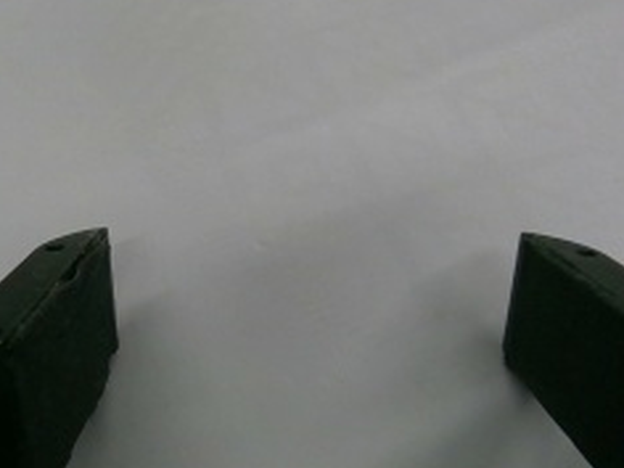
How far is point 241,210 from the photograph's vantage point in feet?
0.400

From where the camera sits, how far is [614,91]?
5.81 inches

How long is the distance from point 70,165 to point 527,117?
107 mm

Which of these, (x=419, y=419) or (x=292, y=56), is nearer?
(x=419, y=419)

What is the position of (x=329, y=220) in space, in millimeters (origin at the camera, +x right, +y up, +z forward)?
(3, 3, 123)

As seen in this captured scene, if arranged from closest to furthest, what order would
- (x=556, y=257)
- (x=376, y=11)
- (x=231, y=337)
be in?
(x=556, y=257)
(x=231, y=337)
(x=376, y=11)

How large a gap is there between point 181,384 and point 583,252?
2.76 inches

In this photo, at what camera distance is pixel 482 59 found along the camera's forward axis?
150mm

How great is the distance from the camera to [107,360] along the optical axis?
98 mm

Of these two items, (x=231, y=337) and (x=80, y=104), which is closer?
(x=231, y=337)

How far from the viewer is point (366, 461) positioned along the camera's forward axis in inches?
3.94

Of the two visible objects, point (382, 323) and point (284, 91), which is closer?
point (382, 323)

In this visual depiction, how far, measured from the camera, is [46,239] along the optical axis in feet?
0.377

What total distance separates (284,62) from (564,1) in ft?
0.263

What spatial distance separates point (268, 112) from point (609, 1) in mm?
101

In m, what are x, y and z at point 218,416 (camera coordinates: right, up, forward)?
(-0.017, -0.033, 0.101)

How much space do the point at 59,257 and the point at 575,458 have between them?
0.092 m

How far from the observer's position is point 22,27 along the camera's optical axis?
0.144 meters

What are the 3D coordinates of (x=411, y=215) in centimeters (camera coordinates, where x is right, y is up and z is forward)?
(2.1, 0.4, 12.5)

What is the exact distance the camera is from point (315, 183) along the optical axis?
127 millimetres

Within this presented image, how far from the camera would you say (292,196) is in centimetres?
12.5

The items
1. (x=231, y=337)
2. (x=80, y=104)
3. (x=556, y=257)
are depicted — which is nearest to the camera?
(x=556, y=257)

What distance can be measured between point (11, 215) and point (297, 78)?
7.4cm
